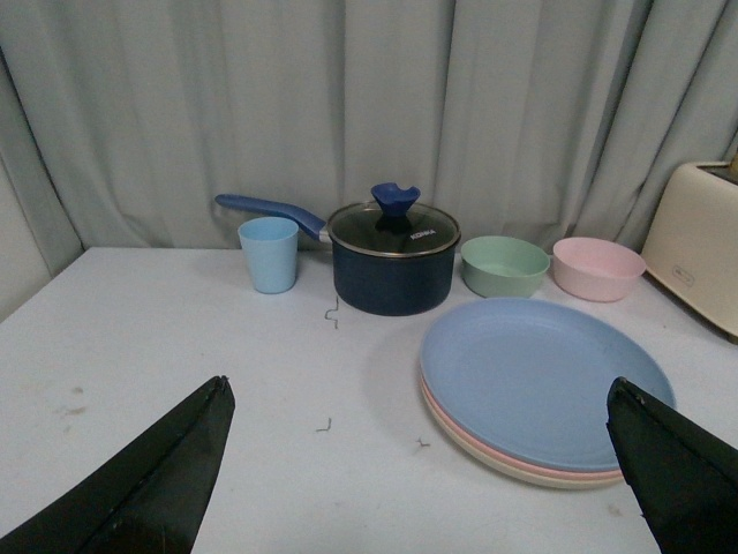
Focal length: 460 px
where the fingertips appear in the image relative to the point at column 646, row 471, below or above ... above
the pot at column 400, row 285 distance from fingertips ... 44.5 cm
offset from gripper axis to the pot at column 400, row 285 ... right by 2.9 cm and down by 20.5 cm
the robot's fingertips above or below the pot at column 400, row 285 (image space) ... below
